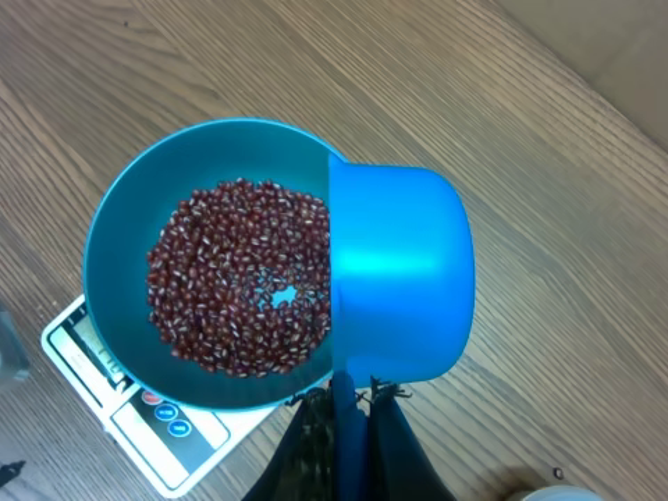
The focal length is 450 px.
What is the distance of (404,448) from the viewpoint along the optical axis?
66 millimetres

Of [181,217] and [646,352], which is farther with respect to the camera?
[646,352]

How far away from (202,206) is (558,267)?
0.281 meters

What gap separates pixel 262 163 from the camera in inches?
12.11

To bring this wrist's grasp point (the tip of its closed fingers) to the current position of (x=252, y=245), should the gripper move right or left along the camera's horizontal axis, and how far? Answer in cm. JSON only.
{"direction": "left", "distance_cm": 6.0}

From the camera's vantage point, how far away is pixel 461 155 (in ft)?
1.249

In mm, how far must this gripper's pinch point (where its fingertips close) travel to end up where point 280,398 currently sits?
161

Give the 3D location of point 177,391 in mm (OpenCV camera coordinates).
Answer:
(-83, 76, 248)

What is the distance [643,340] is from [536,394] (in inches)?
4.01

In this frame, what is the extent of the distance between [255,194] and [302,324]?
95 millimetres

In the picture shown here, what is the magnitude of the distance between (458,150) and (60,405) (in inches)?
14.35

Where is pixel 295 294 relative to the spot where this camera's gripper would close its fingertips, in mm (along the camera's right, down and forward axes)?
(-31, -5, 211)

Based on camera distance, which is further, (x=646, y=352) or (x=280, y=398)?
(x=646, y=352)

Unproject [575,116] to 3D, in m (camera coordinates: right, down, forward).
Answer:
(0.217, -0.121, 0.390)

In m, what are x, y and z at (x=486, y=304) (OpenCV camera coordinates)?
(0.122, 0.043, 0.352)

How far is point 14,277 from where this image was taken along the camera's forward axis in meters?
0.356

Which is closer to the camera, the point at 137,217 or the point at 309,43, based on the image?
the point at 137,217

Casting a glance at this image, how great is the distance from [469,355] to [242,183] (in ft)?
0.698

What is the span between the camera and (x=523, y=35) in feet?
1.338

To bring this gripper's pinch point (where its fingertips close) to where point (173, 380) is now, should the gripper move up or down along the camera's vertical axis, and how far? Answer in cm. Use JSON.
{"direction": "down", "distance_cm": 3.9}

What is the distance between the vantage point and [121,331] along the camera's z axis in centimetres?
26.3

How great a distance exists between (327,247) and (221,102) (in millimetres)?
173

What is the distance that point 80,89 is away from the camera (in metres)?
0.391

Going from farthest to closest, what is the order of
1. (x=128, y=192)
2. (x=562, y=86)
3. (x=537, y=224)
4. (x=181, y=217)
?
(x=562, y=86) → (x=537, y=224) → (x=181, y=217) → (x=128, y=192)

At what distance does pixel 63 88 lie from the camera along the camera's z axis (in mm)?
392

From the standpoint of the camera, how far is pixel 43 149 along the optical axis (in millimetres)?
379

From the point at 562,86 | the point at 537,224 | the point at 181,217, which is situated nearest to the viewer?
the point at 181,217
